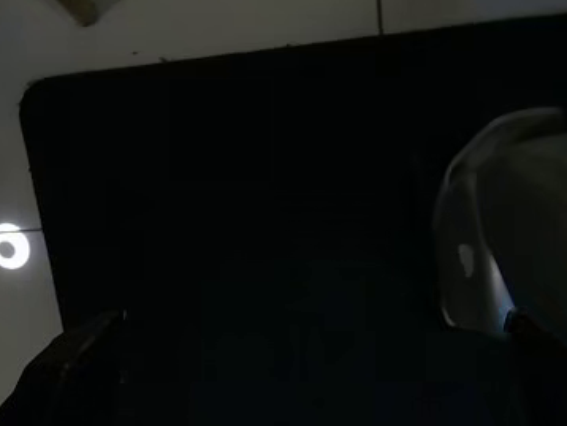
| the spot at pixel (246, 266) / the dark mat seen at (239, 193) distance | 0.069 m |
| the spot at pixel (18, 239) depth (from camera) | 0.640 m |
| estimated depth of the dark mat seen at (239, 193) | 0.593 m |
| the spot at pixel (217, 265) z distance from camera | 0.604 m |
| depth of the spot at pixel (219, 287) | 0.607 m |
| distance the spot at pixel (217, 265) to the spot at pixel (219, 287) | 0.022 m |
